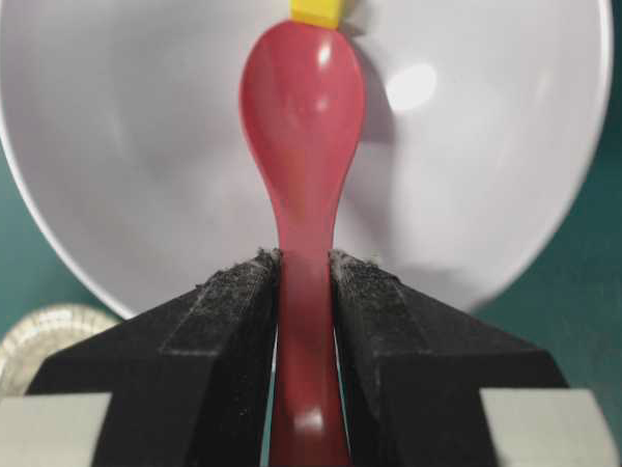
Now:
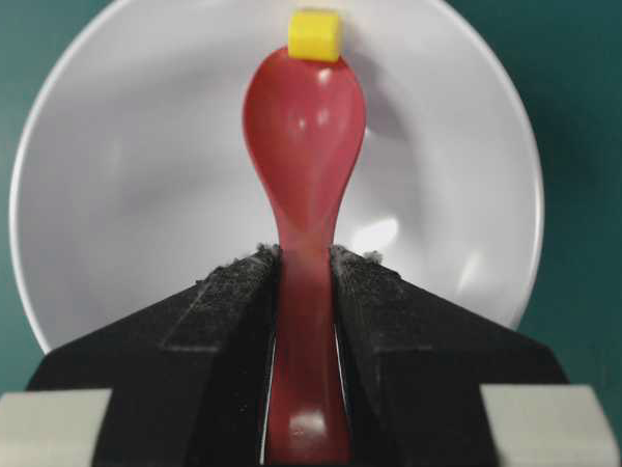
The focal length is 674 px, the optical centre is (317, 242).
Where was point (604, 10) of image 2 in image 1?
out of view
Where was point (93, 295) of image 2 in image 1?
[87, 158]
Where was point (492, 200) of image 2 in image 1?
[548, 52]
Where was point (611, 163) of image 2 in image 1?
out of view
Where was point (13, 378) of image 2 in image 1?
[15, 249]
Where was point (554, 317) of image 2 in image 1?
[604, 194]
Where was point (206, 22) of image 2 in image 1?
out of view
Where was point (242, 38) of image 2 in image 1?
out of view
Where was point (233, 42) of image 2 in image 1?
out of view
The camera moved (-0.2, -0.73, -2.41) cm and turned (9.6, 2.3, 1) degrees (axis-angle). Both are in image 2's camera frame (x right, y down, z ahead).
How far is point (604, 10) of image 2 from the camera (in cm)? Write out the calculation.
Same point in image 1: out of view, so can't triangulate
Depth by eye ≈ 25.4 cm
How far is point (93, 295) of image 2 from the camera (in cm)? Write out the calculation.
Same point in image 1: (87, 158)
Lens distortion: small
With the camera's turn undone = (87, 158) rotated by (-9.6, -2.3, -1) degrees = (57, 275)
Shift in x = 57 - 93 = -36 px
Pixels from centre = 57 - 317 = -260 px
Depth = (focal length * move right - pixels from centre * move ahead) / shift = (674 * (-0.2) - (-260) * (-2.41)) / (-36) = (-134.8 - 626.6) / (-36) = -761.4 / (-36) = 21.1 cm
